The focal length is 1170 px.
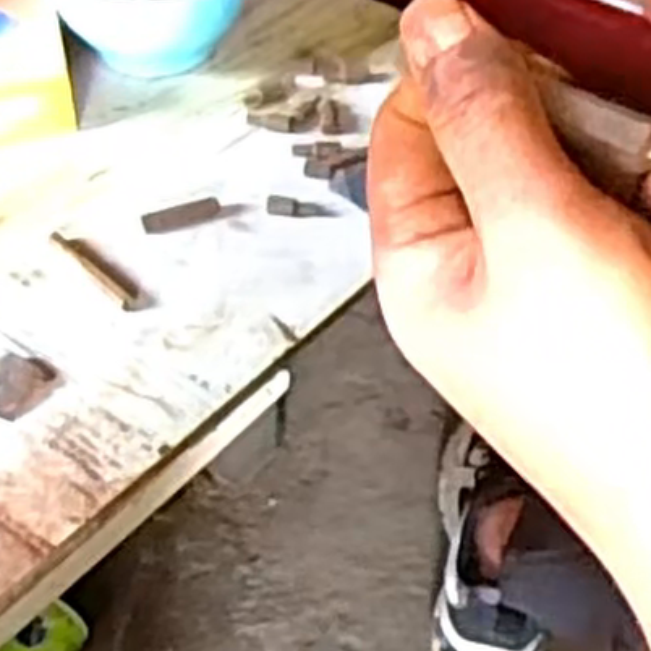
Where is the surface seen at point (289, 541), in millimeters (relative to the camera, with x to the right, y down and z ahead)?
(-33, 193, 1050)

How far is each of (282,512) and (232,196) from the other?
0.466m

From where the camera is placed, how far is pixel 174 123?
0.724 meters

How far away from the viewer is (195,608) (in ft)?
3.265

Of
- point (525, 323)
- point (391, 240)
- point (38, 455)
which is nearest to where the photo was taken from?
point (525, 323)

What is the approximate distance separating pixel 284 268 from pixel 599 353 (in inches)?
17.69

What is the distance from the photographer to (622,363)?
19.5 centimetres

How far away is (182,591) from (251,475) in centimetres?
13.9

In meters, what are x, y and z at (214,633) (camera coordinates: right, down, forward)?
(-0.093, 0.257, 0.980)

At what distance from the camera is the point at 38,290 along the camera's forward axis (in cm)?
62.2

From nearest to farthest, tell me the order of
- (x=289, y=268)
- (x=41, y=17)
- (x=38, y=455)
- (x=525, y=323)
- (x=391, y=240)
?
(x=525, y=323) → (x=391, y=240) → (x=38, y=455) → (x=289, y=268) → (x=41, y=17)

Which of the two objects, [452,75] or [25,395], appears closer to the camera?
[452,75]

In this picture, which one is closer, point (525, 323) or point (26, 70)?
point (525, 323)

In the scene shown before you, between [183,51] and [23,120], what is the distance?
11.8cm

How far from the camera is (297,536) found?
3.457ft

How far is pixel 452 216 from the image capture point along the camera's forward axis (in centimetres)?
24.1

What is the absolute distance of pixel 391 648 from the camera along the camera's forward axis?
981 mm

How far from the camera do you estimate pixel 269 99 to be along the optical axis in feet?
2.429

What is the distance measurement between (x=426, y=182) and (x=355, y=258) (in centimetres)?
40.4

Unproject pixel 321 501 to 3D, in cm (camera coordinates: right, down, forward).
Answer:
(-0.4, 16.2, 108.1)

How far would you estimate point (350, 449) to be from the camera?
3.666ft

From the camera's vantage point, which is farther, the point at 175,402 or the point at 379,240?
the point at 175,402

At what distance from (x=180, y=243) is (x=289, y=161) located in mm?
93
